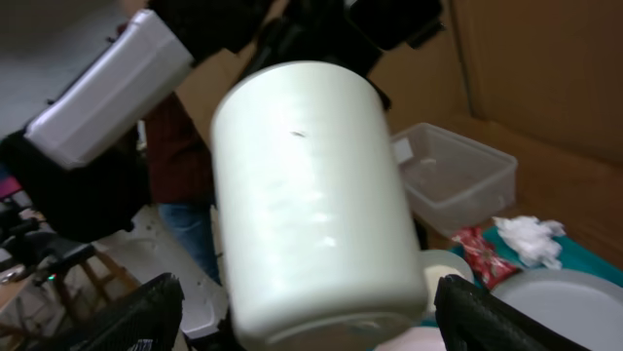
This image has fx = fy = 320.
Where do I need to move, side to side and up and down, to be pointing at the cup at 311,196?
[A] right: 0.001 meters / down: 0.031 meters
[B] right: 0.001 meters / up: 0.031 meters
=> B
